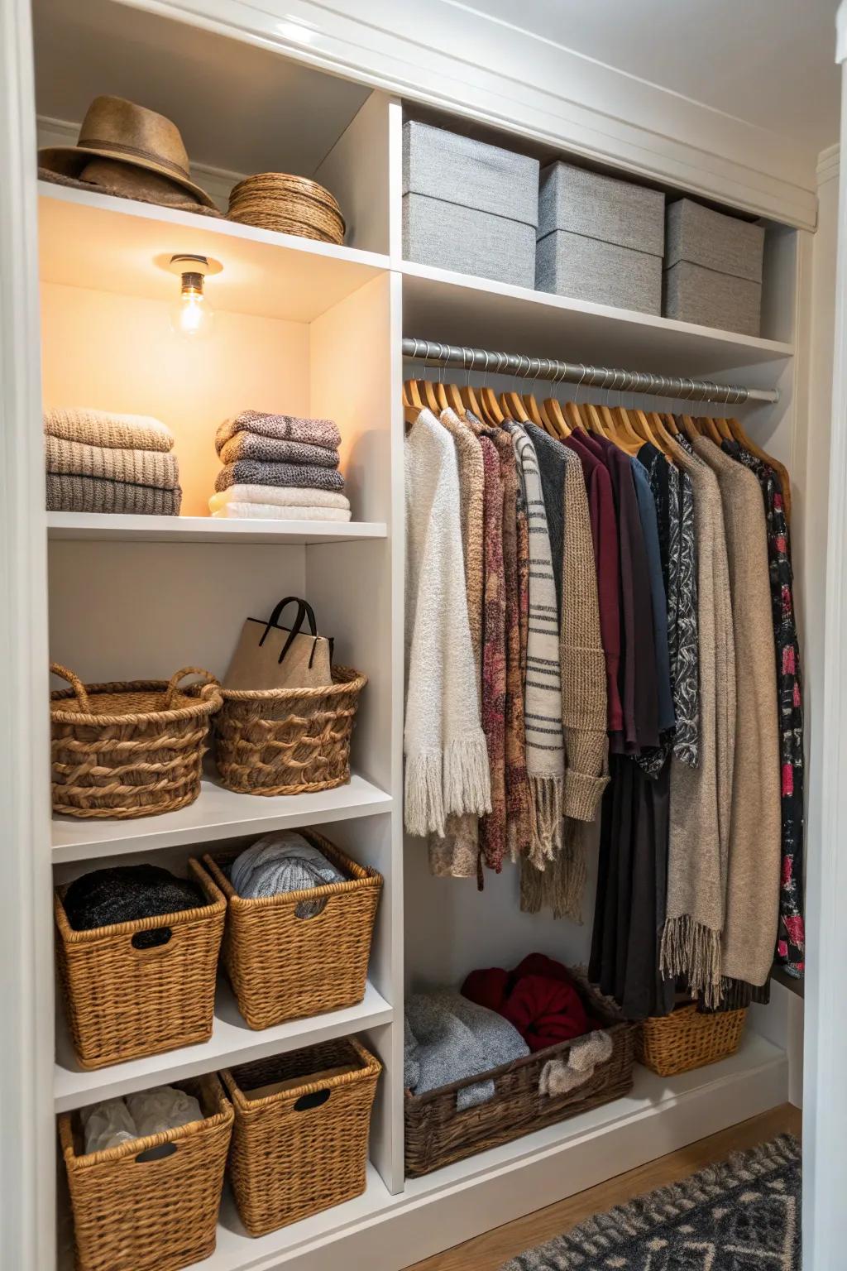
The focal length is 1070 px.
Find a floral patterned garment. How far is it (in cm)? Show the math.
Location: (787, 712)
Edges: (761, 460), (799, 975)
Size in pixels = √((799 − 761)² + (975 − 460)²) = 516 px
Actual size ≈ 112.8 cm
Depth = focal length × actual size / size in pixels = 1070 × 112.8 / 516 = 233.9 cm
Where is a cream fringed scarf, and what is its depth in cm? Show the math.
Location: (540, 671)
Edges: (521, 427), (552, 858)
Size in pixels = √((552 − 521)² + (858 − 427)²) = 432 px
Actual size ≈ 83.0 cm
Depth = focal length × actual size / size in pixels = 1070 × 83.0 / 432 = 205.6 cm
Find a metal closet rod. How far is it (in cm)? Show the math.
Location: (583, 374)
Edges: (403, 348), (778, 400)
Size in pixels = √((778 − 403)² + (400 − 348)²) = 379 px
Actual size ≈ 79.4 cm
Depth = focal length × actual size / size in pixels = 1070 × 79.4 / 379 = 224.2 cm
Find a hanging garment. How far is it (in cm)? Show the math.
Location: (714, 761)
Edges: (687, 445), (695, 990)
Size in pixels = √((695 − 687)² + (990 − 445)²) = 545 px
Actual size ≈ 113.5 cm
Depth = focal length × actual size / size in pixels = 1070 × 113.5 / 545 = 222.8 cm
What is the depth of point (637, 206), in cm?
219.5
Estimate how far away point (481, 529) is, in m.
2.018
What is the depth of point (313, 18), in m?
1.787
